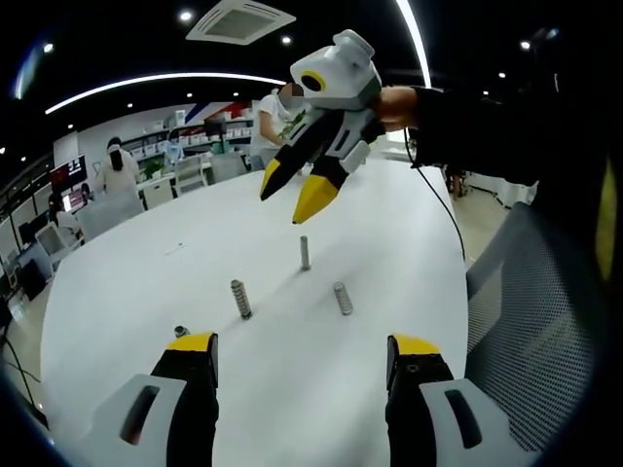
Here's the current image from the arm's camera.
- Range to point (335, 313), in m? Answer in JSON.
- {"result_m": 0.249}
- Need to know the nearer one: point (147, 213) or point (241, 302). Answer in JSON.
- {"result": "point (241, 302)"}
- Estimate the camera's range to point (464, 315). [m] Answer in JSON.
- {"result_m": 0.208}
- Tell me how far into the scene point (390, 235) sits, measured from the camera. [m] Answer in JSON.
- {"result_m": 0.420}
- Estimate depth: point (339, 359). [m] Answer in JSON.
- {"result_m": 0.189}
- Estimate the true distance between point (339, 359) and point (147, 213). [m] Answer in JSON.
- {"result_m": 0.999}
